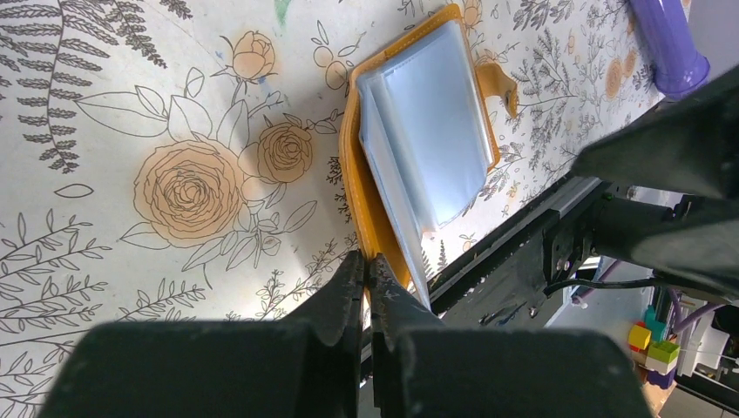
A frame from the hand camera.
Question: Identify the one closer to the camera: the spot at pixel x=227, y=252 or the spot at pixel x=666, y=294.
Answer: It's the spot at pixel x=227, y=252.

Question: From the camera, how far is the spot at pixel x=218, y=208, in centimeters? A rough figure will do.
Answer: 15 cm from the camera.

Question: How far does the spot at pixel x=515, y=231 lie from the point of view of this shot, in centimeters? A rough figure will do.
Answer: Roughly 32 cm from the viewpoint.

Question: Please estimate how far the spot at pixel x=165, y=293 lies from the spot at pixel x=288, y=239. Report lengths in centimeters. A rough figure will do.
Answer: It comes to 5 cm.

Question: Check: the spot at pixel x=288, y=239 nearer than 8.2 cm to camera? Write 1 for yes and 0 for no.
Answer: 0

